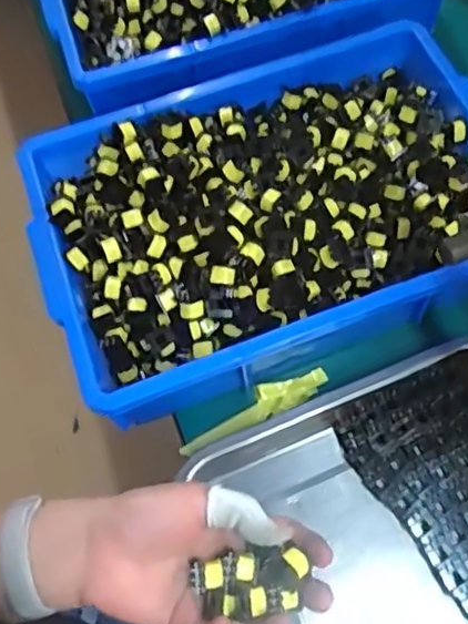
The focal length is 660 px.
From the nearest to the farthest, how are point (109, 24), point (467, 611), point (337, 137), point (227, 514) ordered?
point (227, 514), point (467, 611), point (337, 137), point (109, 24)

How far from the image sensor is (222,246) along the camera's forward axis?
0.47 m

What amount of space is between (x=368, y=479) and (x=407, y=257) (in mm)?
170

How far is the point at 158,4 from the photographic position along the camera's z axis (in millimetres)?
568

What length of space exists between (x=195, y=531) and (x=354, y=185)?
27.4 cm

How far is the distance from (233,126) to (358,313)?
18.5 centimetres

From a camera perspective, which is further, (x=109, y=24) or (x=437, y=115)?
(x=109, y=24)

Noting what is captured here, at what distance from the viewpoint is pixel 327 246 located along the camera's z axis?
1.556 feet

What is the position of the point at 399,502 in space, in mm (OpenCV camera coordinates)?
(120, 138, 482)

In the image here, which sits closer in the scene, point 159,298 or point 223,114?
point 159,298

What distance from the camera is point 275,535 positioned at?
0.39 m

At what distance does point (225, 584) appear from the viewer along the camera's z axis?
0.39 meters

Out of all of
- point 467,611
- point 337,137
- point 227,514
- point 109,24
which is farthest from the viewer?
point 109,24

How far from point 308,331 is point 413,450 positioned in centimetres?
12.5

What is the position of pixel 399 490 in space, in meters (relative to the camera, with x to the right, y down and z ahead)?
(0.122, 0.131, 0.488)

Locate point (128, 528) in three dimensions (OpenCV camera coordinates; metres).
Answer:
(-0.060, 0.122, 0.386)

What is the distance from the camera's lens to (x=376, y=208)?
505mm

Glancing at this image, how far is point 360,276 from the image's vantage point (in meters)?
0.48

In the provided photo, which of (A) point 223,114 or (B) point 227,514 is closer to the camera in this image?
(B) point 227,514

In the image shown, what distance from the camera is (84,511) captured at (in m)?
0.40

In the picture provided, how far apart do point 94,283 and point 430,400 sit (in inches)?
10.62

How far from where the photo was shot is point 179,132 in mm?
527

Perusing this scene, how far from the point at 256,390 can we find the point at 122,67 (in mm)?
299
